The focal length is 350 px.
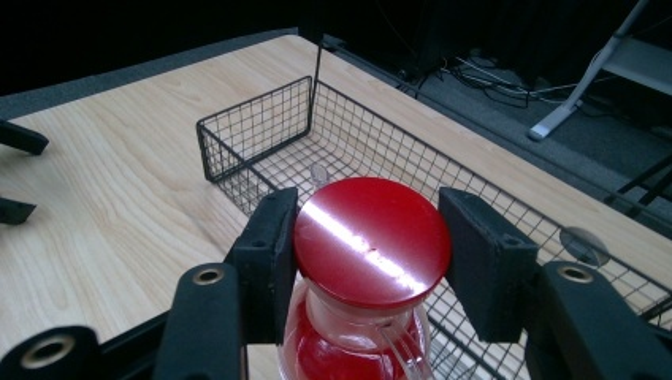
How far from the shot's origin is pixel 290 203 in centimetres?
8.9

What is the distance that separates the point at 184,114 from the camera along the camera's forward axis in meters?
0.435

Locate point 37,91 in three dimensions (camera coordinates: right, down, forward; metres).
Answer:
(-1.152, -0.382, 1.322)

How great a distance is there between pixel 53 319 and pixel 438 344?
0.293 meters

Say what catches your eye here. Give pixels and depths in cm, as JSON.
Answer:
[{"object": "red lid", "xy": [371, 238], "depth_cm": 8.0}]

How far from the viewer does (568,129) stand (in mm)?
1656

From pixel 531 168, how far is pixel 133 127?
49.4 cm

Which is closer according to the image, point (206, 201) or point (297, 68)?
point (206, 201)

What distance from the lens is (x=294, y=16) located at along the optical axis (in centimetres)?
187.8

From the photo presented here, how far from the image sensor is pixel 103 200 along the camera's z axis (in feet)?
1.090

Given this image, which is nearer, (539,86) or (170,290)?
(170,290)

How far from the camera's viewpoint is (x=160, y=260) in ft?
0.968

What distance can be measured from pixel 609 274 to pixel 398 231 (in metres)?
0.369

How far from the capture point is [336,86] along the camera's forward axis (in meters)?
0.522

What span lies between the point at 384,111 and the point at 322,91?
0.317 ft

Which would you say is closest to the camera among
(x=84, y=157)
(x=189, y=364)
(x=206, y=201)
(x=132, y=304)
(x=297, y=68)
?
(x=189, y=364)

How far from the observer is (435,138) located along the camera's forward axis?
1.507 ft

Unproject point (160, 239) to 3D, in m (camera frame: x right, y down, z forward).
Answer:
(-0.157, 0.045, 0.309)
